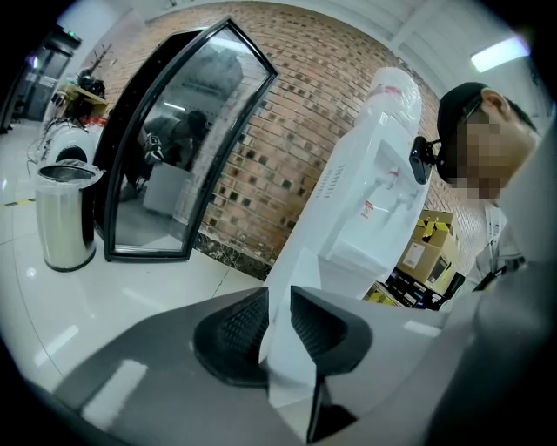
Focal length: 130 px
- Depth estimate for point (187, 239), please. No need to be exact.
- Somewhere near 53 cm.
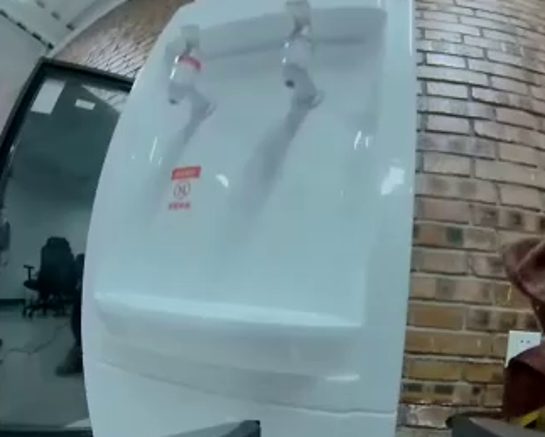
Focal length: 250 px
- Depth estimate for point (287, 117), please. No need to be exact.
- Somewhere near 24 cm.
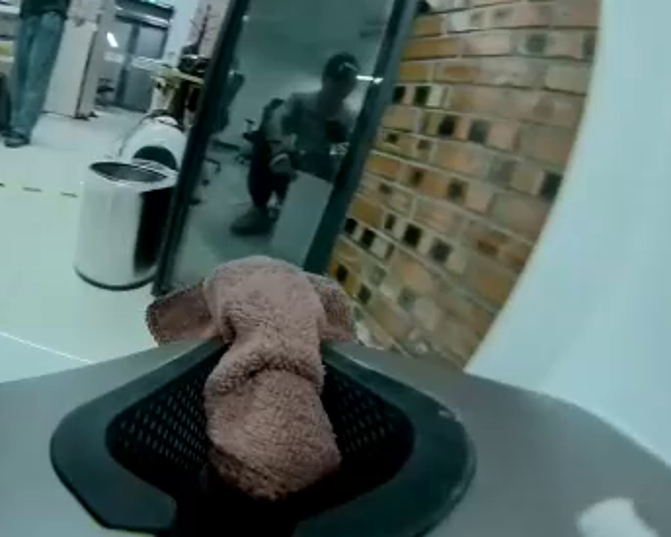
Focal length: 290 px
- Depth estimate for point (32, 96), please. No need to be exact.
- Somewhere near 105 cm.
